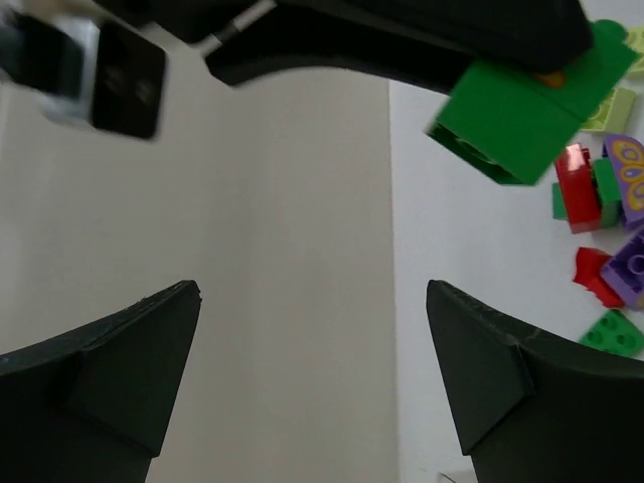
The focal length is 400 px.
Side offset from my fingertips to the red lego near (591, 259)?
right 21.3 cm

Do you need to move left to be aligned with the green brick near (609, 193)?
no

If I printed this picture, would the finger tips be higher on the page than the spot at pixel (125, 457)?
yes

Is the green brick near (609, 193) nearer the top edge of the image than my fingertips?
yes

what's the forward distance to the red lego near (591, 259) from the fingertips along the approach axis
approximately 10.1 cm

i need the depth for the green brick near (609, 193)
approximately 25.5 cm

